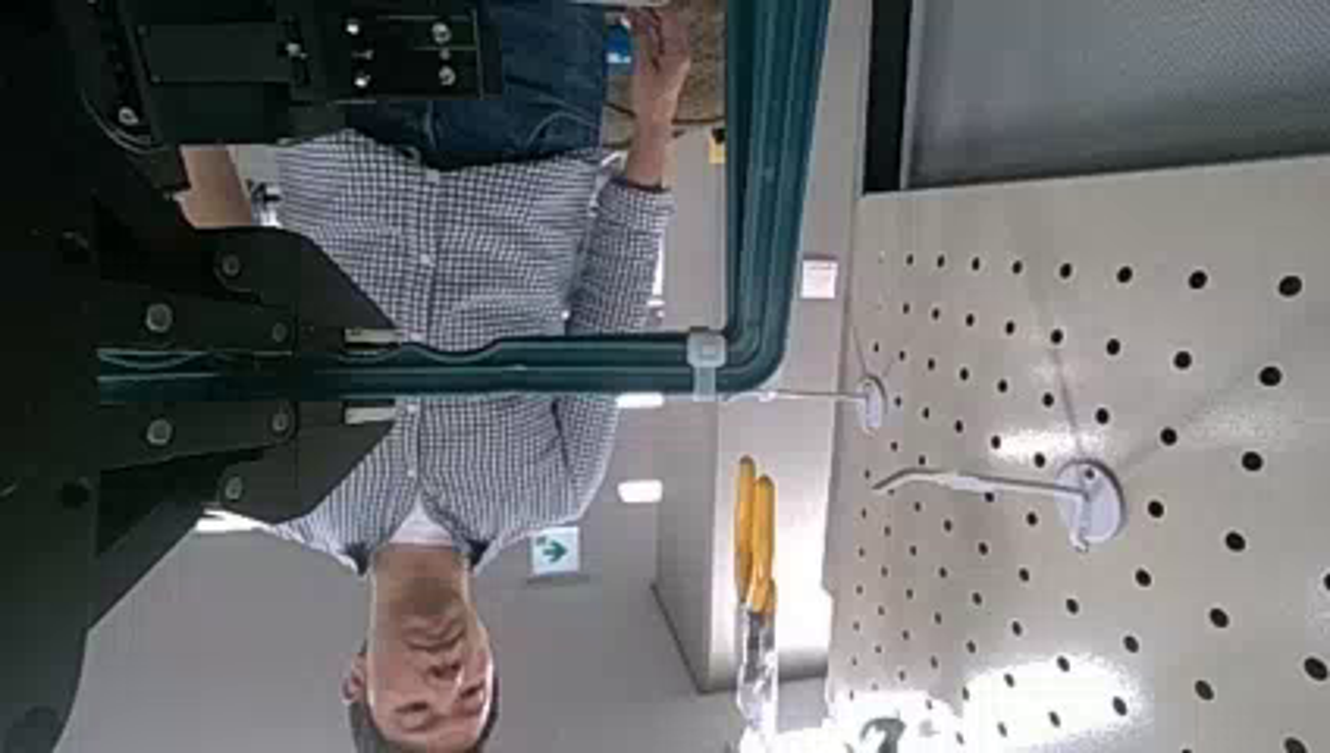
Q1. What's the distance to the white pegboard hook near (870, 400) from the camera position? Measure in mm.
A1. approx. 453 millimetres

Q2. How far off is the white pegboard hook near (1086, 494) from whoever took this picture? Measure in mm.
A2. approx. 284 millimetres

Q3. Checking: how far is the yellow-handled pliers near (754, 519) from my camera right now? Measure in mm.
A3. approx. 432 millimetres

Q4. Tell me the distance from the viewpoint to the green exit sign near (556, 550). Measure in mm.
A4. approx. 3497 millimetres

